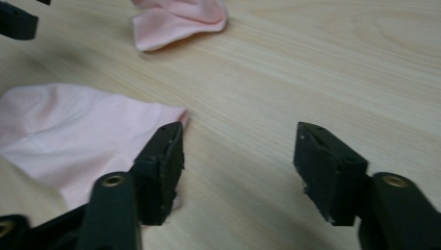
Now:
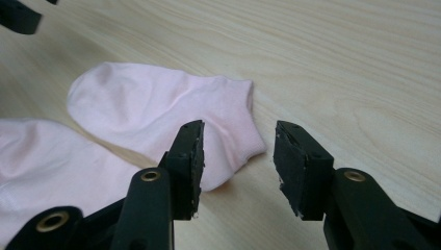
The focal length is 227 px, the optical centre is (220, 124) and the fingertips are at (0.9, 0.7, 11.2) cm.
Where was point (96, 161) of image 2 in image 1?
[117, 106]
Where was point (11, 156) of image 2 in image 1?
[37, 115]
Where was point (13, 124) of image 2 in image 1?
[34, 89]
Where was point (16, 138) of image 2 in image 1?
[39, 99]
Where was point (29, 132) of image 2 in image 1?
[51, 93]
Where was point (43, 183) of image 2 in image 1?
[68, 130]
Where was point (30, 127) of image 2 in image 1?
[51, 89]
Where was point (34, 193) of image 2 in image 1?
[61, 138]
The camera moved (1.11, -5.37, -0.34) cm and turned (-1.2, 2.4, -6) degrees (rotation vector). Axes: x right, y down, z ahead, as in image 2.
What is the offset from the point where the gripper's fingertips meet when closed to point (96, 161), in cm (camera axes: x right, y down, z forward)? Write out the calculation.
Same point in image 1: (117, 106)
Lens distortion: small
With the camera's turn undone = (117, 106) rotated by (1.2, -2.4, 6) degrees = (108, 89)
Shift in y = 89 − 161 = -72 px
Pixels from centre = 89 − 124 = -35 px
Depth = (focal length × move down − pixels from centre × move ahead) ÷ shift = (227 × (-5.37) − (-35) × (-0.34)) ÷ (-72) = (-1218.99 − 11.9) ÷ (-72) = -1230.89 ÷ (-72) = 17.1 cm
Right of the camera = (x − centre x) × depth ÷ focal length = (96 − 220) × 17.1 ÷ 227 = -9.3 cm
Down from the camera = (y − centre y) × depth ÷ focal length = (161 − 124) × 17.1 ÷ 227 = 2.8 cm
Offset = (right, down, depth) − fingertips = (-9.3, 2.8, 17.1) − (0.9, 0.7, 11.2) = (-10.2, 2.1, 5.9) cm
Between the fingers? no
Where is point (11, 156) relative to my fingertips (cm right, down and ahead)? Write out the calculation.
Same point in image 1: (37, 115)
Lens distortion: small
With the camera's turn undone = (37, 115) rotated by (1.2, -2.4, 6) degrees = (23, 90)
Shift in y = 90 − 156 = -66 px
Pixels from centre = 90 − 124 = -34 px
Depth = (focal length × move down − pixels from centre × move ahead) ÷ shift = (227 × (-5.37) − (-34) × (-0.34)) ÷ (-66) = (-1218.99 − 11.56) ÷ (-66) = -1230.55 ÷ (-66) = 18.6 cm
Right of the camera = (x − centre x) × depth ÷ focal length = (11 − 220) × 18.6 ÷ 227 = -17.1 cm
Down from the camera = (y − centre y) × depth ÷ focal length = (156 − 124) × 18.6 ÷ 227 = 2.6 cm
Offset = (right, down, depth) − fingertips = (-17.1, 2.6, 18.6) − (0.9, 0.7, 11.2) = (-18.0, 1.9, 7.4) cm
Between the fingers? no
